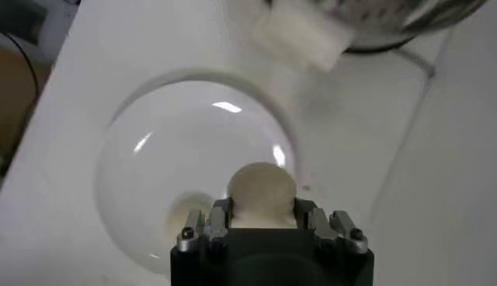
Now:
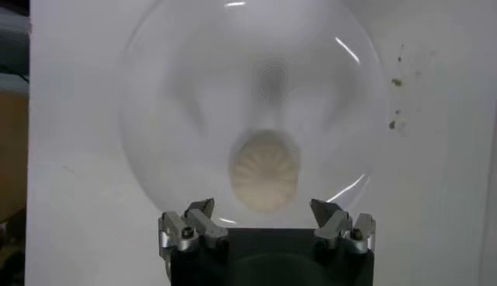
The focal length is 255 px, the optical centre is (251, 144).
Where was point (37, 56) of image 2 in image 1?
[51, 86]
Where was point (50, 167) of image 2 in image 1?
[29, 168]
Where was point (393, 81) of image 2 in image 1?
[302, 185]
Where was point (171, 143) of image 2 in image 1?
[130, 181]
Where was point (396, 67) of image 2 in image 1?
[307, 177]
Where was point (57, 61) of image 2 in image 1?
[66, 94]
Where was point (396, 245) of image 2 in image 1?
out of view
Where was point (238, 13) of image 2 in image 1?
[210, 109]
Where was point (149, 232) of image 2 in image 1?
[89, 239]
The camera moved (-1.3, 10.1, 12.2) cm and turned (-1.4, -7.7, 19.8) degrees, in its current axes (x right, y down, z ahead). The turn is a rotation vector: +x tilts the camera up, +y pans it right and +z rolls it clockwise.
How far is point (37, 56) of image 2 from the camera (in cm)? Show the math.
In image 1: (51, 86)
Lens distortion: small
Without the rotation = (51, 86) rotated by (1.4, 7.7, -19.8) degrees = (93, 145)
Shift in y = 145 - 56 = 89 px
Pixels from centre = 145 - 144 = 1 px
Depth = (focal length × move down - pixels from centre × move ahead) / shift = (255 × 10.1 - 1 × 12.2) / 89 = (2575.5 - 12.2) / 89 = 2563.3 / 89 = 28.8 cm
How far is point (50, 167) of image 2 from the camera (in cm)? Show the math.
In image 1: (29, 168)
Lens distortion: small
Without the rotation = (29, 168) rotated by (1.4, 7.7, -19.8) degrees = (101, 221)
Shift in y = 221 - 167 = 54 px
Pixels from centre = 221 - 144 = 77 px
Depth = (focal length × move down - pixels from centre × move ahead) / shift = (255 × 10.1 - 77 × 12.2) / 54 = (2575.5 - 939.4) / 54 = 1636.1 / 54 = 30.3 cm
